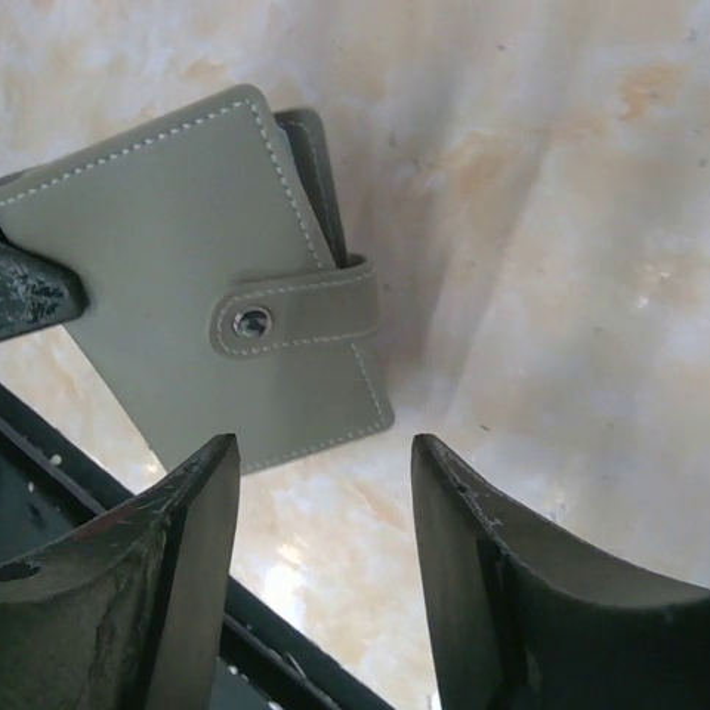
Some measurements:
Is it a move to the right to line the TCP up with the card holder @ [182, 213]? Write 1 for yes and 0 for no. 0
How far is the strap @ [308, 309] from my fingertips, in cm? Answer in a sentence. The straight-line distance between the gripper tips and the strap @ [308, 309] is 3.7 centimetres.
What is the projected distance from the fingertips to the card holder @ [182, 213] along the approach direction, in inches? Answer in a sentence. The along-axis distance from the fingertips to the card holder @ [182, 213] works out to 1.7 inches.
